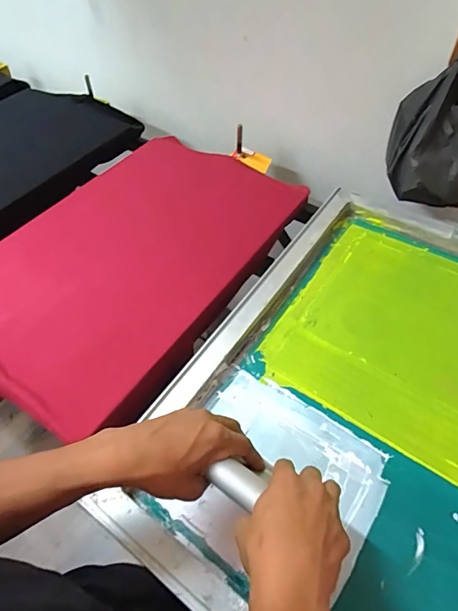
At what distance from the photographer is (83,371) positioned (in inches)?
23.30

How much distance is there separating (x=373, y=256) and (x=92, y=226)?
0.505 meters

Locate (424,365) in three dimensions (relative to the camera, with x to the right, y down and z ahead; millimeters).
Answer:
(263, 78, 570)

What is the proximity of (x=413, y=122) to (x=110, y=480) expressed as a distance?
0.717 m

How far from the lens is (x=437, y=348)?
0.587 m

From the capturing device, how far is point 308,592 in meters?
0.281

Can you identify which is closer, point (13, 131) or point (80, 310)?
point (80, 310)

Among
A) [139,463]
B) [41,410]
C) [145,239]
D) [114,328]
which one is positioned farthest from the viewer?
[145,239]

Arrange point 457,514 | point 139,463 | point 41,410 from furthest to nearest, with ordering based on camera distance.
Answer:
point 41,410, point 457,514, point 139,463

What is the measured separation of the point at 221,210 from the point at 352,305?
1.032 ft

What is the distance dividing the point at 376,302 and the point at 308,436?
0.800 feet

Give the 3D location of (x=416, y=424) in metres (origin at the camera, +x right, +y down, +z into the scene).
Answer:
(0.229, 0.144, 0.524)

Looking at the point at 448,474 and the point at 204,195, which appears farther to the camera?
the point at 204,195

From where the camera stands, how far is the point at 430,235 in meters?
0.714

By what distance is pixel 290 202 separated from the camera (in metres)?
0.800

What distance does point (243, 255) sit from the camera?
0.694 m

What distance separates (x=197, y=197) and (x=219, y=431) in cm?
53.9

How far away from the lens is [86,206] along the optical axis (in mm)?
764

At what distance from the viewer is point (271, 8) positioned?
1111 millimetres

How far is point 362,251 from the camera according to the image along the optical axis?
70.7cm

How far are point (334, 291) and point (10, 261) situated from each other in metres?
0.544

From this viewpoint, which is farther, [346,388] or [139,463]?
[346,388]

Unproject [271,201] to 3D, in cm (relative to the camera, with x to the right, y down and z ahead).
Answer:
(8.6, -21.3, 81.2)
